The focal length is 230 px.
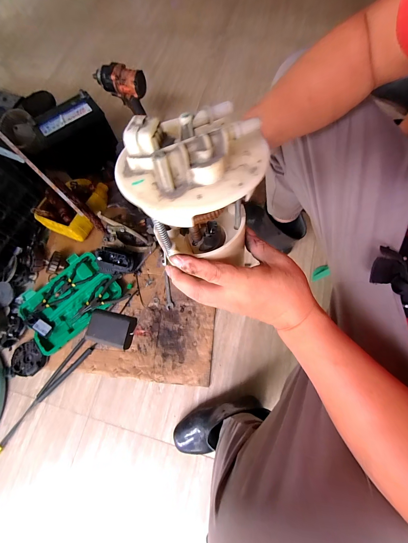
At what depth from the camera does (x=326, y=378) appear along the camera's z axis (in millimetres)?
230

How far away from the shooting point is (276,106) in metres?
0.295

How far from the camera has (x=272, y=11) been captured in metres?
1.276

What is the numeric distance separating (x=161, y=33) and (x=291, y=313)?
1.643 m

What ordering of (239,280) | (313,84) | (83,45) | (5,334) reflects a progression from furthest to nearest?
(83,45) > (5,334) > (313,84) > (239,280)

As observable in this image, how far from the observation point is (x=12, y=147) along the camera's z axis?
588 mm

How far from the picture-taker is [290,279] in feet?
0.767

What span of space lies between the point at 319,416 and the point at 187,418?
46.7 cm

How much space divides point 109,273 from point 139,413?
0.441 m

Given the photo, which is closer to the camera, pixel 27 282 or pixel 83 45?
pixel 27 282

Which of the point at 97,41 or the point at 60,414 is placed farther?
the point at 97,41

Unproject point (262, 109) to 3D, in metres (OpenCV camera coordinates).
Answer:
(0.075, -0.207, 0.295)

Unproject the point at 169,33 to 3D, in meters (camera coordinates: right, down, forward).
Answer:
(-0.182, -1.246, 1.207)

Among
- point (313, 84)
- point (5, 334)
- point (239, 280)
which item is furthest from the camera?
point (5, 334)

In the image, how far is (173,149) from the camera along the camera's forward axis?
148mm

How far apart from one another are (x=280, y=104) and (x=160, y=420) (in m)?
0.784

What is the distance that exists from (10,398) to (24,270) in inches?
16.22

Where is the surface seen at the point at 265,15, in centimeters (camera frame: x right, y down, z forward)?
(33.7, -140.6, 126.7)

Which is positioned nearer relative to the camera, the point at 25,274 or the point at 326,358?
the point at 326,358

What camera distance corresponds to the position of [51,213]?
0.799 metres

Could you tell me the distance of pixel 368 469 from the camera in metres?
0.207

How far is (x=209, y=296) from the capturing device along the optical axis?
24.2 centimetres

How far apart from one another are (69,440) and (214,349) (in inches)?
19.99
